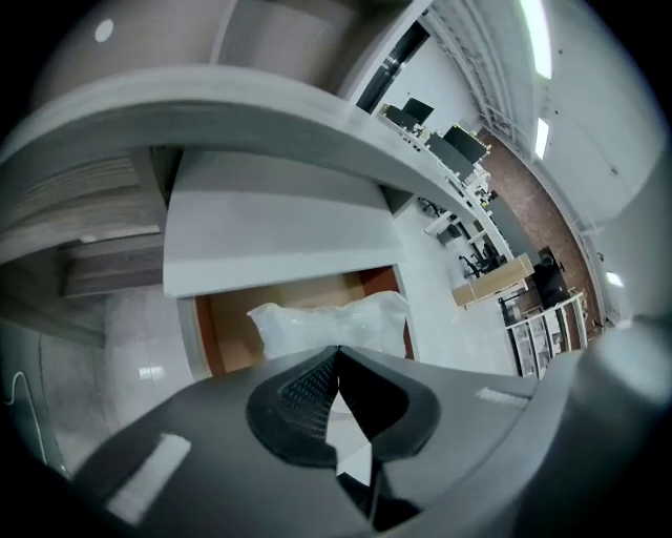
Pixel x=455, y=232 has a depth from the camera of 6.6ft.
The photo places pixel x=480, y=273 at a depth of 7.0ft.
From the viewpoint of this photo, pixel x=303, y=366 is 0.3ft away.
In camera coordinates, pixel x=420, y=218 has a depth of 7.2ft.
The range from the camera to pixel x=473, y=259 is 9.2ft.
